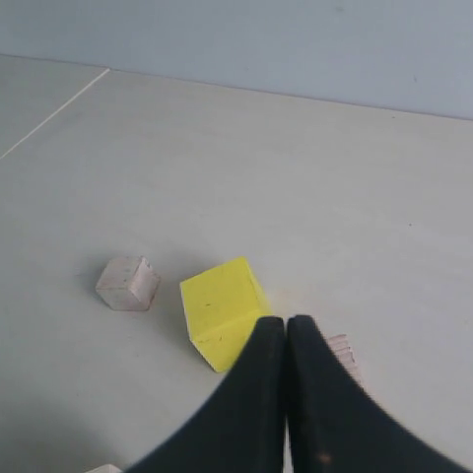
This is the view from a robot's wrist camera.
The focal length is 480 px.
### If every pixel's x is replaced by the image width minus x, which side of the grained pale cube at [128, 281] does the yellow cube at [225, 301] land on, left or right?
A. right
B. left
B

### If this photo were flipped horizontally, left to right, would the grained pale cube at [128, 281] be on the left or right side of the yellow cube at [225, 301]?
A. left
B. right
B

